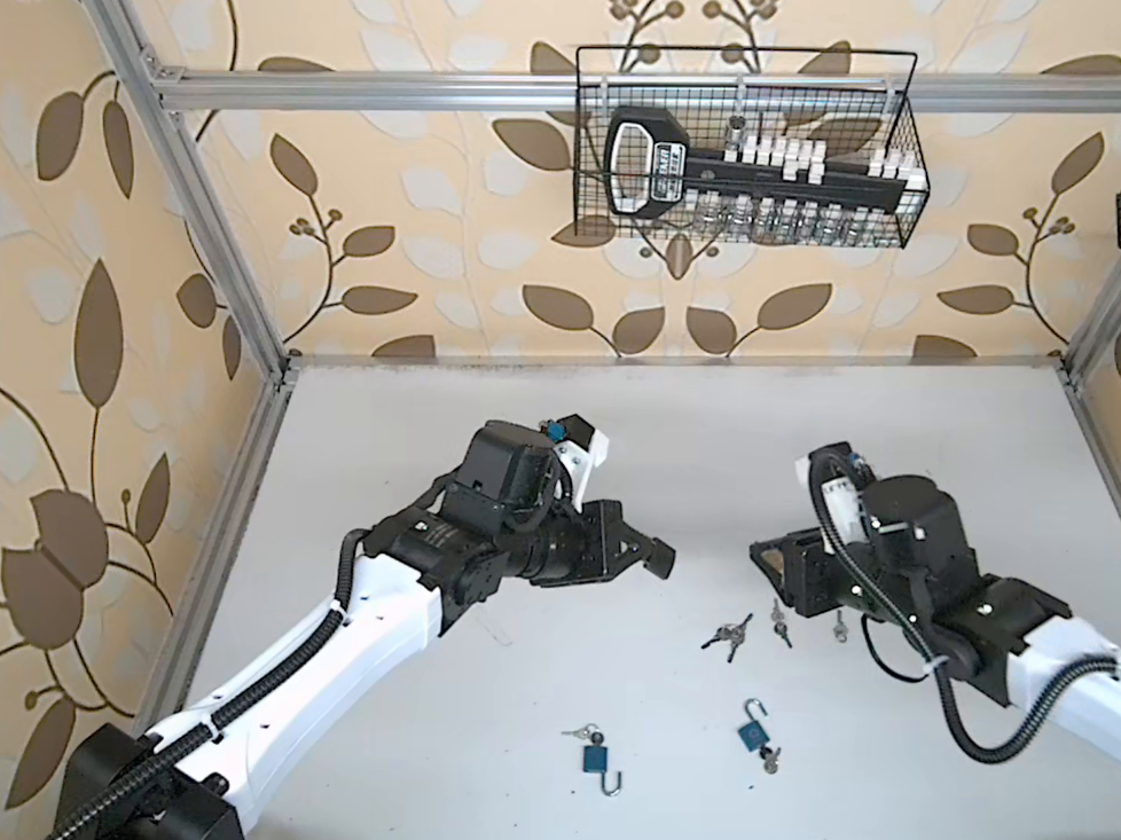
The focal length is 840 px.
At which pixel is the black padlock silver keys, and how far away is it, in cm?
(733, 634), 95.6 cm
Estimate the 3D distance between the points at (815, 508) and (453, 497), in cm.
26.9
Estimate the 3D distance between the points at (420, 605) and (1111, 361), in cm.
107.4
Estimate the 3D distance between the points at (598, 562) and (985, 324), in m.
0.796
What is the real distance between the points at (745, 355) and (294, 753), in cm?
92.5
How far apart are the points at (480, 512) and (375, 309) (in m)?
0.682
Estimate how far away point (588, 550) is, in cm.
70.5
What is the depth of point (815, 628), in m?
0.963
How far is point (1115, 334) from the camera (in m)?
1.194
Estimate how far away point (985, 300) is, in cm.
118.3
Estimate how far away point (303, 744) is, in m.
0.480
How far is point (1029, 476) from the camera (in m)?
1.104
